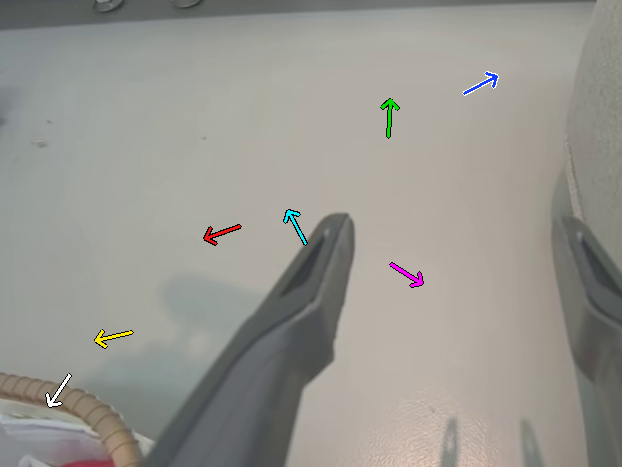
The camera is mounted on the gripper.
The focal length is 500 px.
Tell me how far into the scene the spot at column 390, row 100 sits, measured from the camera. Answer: 49 centimetres.
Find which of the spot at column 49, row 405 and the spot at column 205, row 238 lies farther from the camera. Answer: The spot at column 205, row 238.
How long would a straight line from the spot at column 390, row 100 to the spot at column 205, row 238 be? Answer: 22 centimetres.
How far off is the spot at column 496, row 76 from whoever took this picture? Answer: 47 centimetres.
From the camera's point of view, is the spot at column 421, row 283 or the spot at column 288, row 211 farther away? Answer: The spot at column 288, row 211.
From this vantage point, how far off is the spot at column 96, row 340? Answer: 45 centimetres.
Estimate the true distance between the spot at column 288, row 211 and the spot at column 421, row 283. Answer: 14 centimetres.
